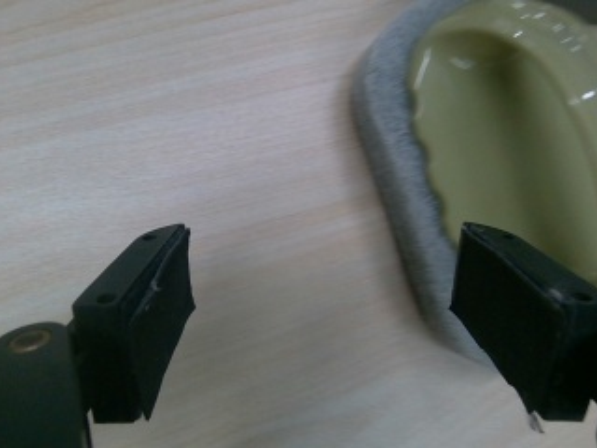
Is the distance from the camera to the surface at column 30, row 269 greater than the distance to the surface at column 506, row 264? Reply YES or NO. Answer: YES
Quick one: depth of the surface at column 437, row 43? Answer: About 127 mm
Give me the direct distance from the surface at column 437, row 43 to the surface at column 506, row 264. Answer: About 79 mm
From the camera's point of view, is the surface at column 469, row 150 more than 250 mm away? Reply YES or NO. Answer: NO
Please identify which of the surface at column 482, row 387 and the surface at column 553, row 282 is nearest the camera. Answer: The surface at column 553, row 282
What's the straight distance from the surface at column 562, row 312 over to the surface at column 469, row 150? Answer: About 75 mm
